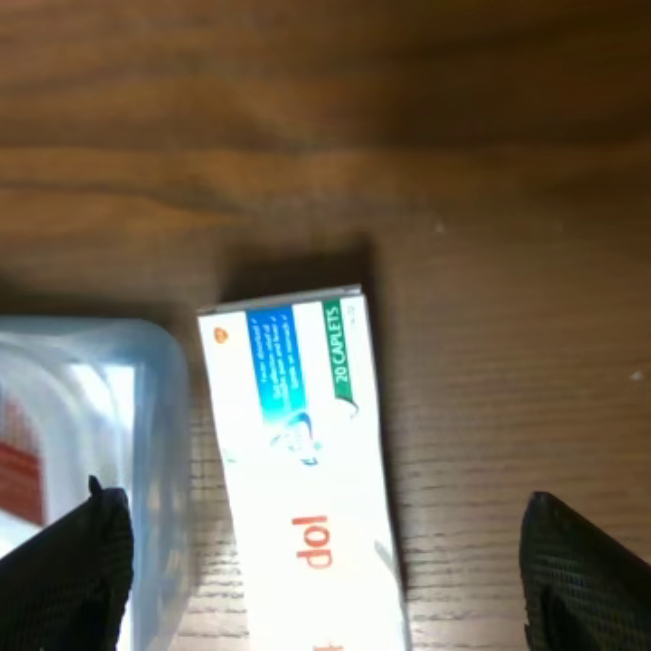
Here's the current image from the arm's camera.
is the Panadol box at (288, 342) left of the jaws Yep.
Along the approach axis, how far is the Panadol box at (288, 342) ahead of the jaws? 3.3 in.
